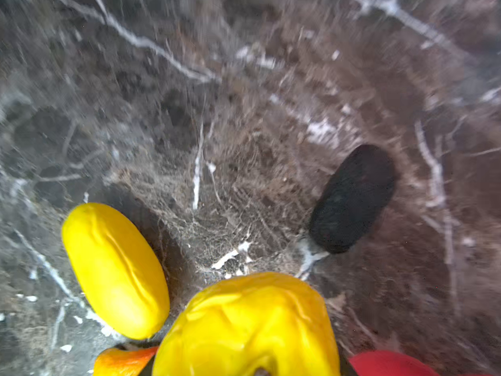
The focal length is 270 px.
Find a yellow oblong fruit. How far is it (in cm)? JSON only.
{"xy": [115, 263], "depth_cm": 19.7}
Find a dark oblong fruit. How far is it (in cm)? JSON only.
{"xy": [357, 195], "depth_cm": 20.9}
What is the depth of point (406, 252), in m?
0.24
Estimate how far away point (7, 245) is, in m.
0.25
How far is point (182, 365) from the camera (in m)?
0.07
